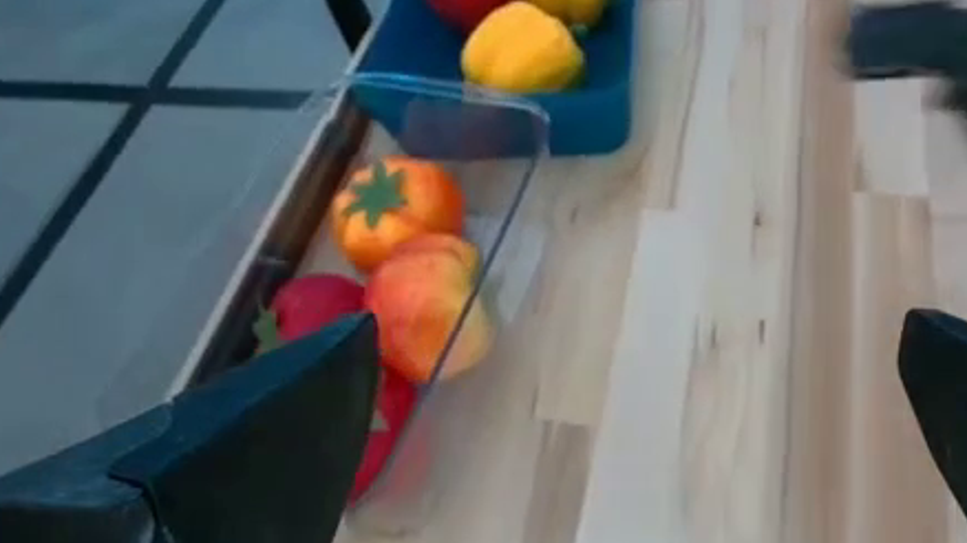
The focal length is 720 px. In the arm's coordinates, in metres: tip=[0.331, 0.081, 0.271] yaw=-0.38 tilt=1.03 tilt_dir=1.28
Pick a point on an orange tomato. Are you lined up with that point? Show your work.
Orange tomato: at (398, 201)
Where the gripper would land if it went straight down: below the image
Offset right in the image ≈ -0.145 m
Offset up in the image ≈ 0.218 m
Image right, in the arm's axes = (cos(yaw), sin(yaw)) = (cos(-0.38), sin(-0.38)) = (0.929, -0.371)
Image up, in the arm's axes = (-sin(yaw), cos(yaw)) = (0.371, 0.929)
Move = offset right × image right + offset up × image up = -0.145 × (0.929, -0.371) + 0.218 × (0.371, 0.929) = (-0.054, 0.256) m
Goal = tip + move = (0.331, 0.081) + (-0.054, 0.256) = (0.277, 0.337) m
Length of the move = √((-0.054)² + 0.256²) = 0.262 m
Lined up (within 0.02 m)? 0.262 ≥ 0.02, so no
